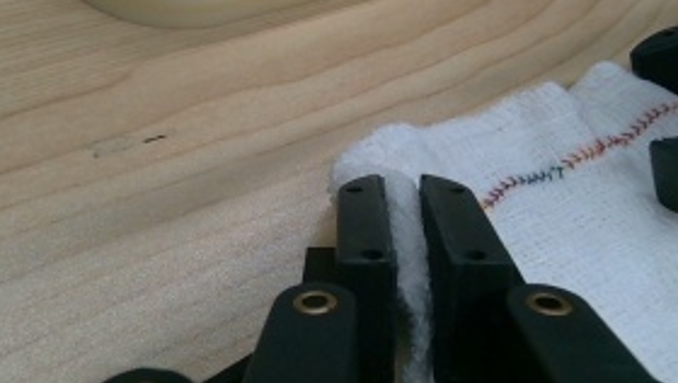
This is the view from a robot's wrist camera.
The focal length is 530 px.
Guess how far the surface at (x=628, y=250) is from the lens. Roughly 11.3 centimeters
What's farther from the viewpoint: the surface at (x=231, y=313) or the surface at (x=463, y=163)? The surface at (x=463, y=163)
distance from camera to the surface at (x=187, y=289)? Roughly 10.7 centimeters
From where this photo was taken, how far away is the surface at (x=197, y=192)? Roughly 12.0 centimeters
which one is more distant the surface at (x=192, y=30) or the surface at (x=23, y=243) The surface at (x=192, y=30)
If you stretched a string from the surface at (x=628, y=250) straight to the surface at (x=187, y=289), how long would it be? Roughly 9.4 centimeters
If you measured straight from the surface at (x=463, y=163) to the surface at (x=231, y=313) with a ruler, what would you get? Roughly 6.4 centimeters
